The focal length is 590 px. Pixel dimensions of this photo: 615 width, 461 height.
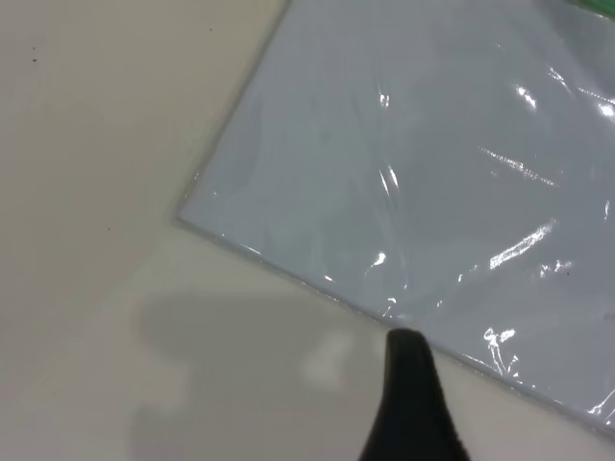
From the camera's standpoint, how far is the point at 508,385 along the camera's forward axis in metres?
0.327

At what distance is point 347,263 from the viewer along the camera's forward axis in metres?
0.326

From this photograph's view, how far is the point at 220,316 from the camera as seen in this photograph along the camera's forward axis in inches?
12.53

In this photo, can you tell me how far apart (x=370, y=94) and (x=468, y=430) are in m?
0.196

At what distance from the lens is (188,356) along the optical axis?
1.029ft

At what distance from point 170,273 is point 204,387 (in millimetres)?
64

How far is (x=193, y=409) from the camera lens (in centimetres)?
31.0

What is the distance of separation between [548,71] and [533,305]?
0.456 feet

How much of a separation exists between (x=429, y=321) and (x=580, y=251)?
9.7 centimetres

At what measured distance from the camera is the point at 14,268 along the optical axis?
31.3 cm

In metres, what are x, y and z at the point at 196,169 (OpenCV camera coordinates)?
(-0.066, -0.038, 0.329)

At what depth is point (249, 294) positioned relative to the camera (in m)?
0.321

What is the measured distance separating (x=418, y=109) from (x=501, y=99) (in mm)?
49

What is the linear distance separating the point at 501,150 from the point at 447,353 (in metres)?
0.121

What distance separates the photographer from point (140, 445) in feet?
0.999

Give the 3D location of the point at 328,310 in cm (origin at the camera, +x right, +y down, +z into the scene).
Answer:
(0.8, 4.0, 32.4)

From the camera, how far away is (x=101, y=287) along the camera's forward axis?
0.315 metres

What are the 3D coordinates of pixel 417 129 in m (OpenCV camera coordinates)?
(0.060, -0.063, 0.341)
